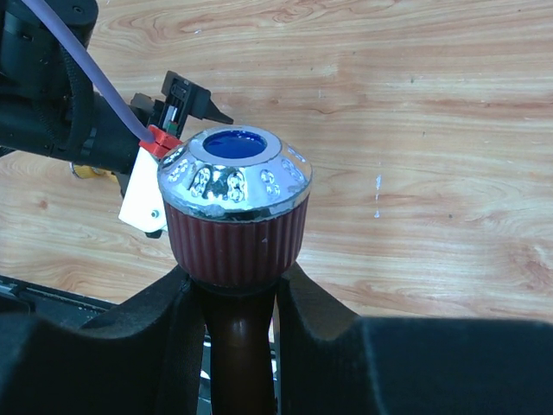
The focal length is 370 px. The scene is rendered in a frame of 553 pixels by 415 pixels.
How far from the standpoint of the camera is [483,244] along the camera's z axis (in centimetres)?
34.0

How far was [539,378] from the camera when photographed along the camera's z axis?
0.033 m

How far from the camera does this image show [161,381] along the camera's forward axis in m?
0.066

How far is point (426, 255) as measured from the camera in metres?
0.355

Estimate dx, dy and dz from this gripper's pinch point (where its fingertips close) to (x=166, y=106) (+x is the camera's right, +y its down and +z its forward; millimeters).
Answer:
(-68, -93, 123)

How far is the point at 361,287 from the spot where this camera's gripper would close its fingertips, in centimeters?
25.1

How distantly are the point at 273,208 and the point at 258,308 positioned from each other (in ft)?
0.125

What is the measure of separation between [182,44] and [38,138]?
0.885 ft

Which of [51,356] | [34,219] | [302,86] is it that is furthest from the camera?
[34,219]

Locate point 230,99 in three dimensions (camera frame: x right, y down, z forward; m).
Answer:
(-0.055, -0.126, 0.433)

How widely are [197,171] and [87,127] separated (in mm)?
211

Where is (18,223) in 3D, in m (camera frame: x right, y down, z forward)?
(-0.391, 0.024, 0.540)

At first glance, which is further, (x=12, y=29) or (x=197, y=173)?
(x=12, y=29)

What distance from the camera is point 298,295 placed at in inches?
3.67

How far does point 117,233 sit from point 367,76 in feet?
1.169

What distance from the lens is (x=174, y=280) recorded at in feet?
0.336

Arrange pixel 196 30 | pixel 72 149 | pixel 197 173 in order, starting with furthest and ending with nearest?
pixel 196 30
pixel 72 149
pixel 197 173

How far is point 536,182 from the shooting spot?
12.99 inches

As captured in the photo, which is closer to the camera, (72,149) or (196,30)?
(72,149)

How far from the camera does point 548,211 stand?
1.069ft

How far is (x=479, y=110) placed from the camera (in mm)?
347

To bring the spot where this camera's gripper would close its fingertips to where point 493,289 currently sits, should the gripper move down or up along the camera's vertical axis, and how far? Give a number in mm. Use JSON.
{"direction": "down", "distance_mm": 53}

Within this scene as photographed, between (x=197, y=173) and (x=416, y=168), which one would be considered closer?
(x=197, y=173)

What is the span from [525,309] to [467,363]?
0.360 meters

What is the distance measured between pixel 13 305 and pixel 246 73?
1.548ft

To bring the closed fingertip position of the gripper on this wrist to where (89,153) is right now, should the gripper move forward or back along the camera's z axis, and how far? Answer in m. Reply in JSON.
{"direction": "forward", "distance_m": 0.120}

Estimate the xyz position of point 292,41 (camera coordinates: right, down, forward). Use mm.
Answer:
(17, -185, 411)
